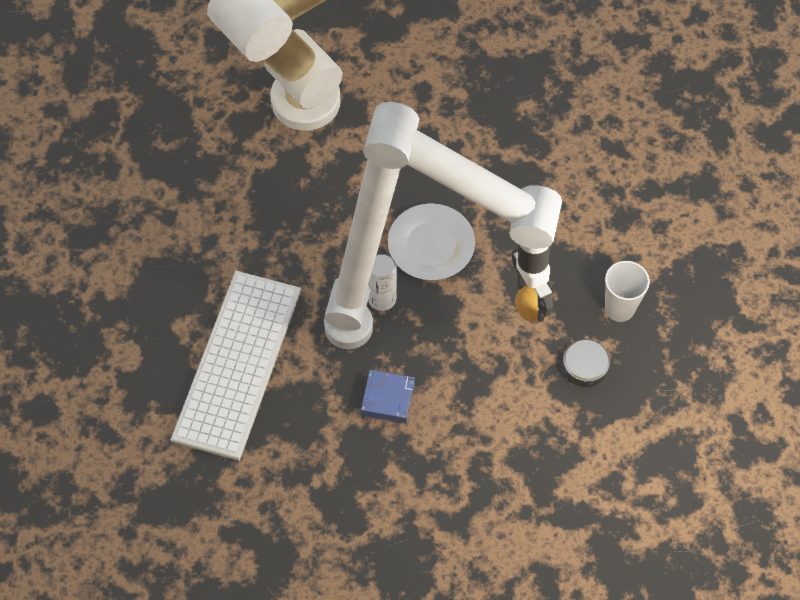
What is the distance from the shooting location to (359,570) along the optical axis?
2877 mm

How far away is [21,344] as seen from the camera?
10.074ft

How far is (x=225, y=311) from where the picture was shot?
3.08 m

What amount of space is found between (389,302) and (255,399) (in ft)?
1.01

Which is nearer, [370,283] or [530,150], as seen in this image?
[370,283]

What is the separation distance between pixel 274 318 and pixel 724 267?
857mm

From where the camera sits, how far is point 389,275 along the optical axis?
2.99 m

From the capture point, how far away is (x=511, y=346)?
3073 millimetres

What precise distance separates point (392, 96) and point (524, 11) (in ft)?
1.13

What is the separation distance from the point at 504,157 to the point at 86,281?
84.3cm

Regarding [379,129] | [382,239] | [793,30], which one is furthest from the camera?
[793,30]

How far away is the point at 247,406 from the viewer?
2998 mm

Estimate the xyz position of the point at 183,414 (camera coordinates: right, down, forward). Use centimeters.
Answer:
(-39.0, 20.7, 299.3)

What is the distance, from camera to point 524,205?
253.6cm

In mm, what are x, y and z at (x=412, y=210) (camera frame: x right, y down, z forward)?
(24, -172, 3187)

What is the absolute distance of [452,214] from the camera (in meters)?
3.19

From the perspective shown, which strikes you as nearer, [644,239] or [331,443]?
[331,443]
